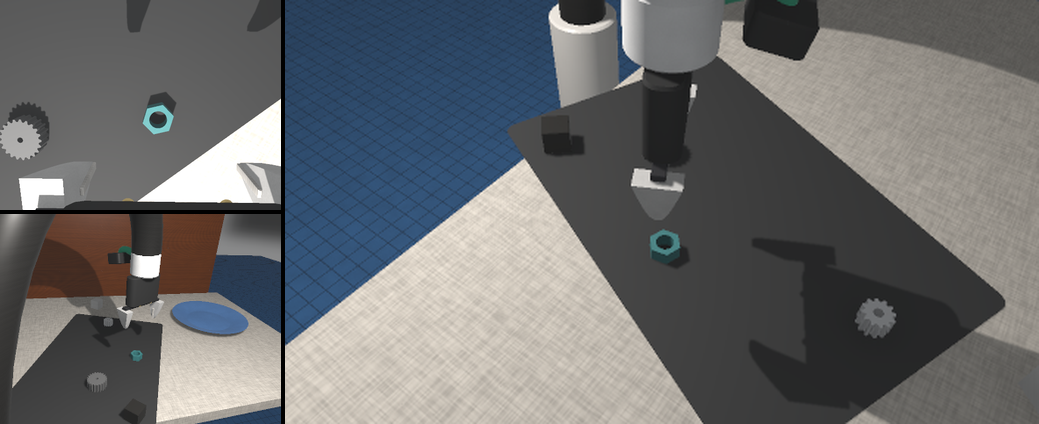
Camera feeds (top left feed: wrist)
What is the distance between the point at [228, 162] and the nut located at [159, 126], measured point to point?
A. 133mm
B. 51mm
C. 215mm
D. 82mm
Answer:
D.
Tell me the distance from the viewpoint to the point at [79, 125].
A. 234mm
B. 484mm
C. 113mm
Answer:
A.
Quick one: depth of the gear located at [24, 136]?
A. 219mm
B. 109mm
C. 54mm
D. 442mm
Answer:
A.
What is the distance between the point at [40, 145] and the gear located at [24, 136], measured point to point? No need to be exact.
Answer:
17mm
